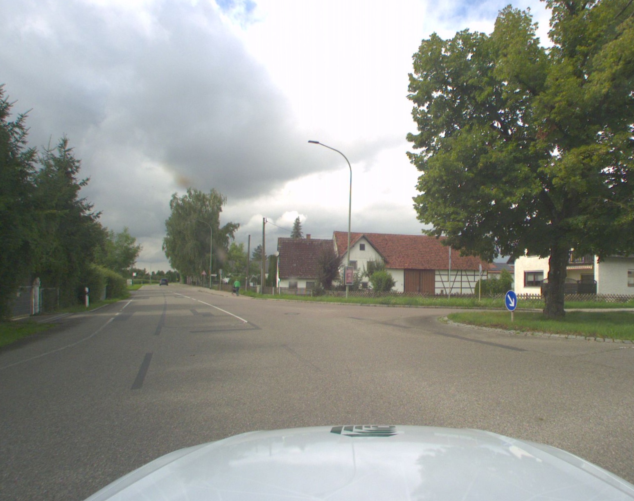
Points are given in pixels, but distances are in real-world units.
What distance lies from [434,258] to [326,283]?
22.7 meters

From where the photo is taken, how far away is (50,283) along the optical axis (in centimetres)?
2152

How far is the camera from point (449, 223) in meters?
14.1

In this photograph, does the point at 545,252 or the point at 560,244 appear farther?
the point at 545,252

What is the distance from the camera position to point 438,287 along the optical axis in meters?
50.7

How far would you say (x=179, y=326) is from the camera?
531 inches

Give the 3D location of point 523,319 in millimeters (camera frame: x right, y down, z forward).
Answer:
(7045, 2287, 12649)

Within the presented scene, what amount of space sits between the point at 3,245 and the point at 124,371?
10035 millimetres

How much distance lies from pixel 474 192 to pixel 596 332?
485 centimetres

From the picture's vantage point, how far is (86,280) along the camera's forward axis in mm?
24727

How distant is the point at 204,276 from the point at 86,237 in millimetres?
54108

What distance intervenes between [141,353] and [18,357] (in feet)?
7.95

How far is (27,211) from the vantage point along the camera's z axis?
16.5 m

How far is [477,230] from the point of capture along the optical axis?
535 inches

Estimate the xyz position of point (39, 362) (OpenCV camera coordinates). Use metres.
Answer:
(-5.23, 2.14, 8.09)

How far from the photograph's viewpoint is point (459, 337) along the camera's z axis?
9.58 metres

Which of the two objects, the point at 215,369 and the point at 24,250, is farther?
the point at 24,250

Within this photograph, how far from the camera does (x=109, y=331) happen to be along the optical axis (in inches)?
504

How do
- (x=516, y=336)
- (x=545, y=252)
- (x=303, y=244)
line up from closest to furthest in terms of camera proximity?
(x=516, y=336)
(x=545, y=252)
(x=303, y=244)

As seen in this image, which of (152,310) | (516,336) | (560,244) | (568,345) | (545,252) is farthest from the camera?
(152,310)

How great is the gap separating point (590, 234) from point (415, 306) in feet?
38.9

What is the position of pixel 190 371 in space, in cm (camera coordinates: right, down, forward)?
(-206, 199, 676)

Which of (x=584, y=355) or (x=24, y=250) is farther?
(x=24, y=250)
